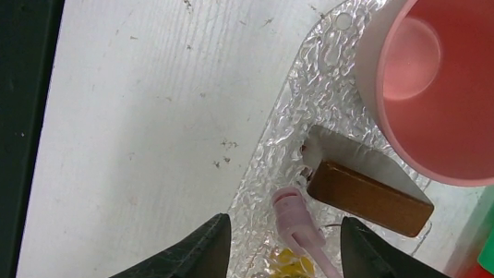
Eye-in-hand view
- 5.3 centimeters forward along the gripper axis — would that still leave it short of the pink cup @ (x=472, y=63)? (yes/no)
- Yes
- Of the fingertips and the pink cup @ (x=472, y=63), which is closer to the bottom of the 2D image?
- The fingertips
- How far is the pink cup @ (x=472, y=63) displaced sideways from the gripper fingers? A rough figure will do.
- 0.10 meters to the right
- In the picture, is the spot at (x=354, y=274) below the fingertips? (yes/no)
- Yes
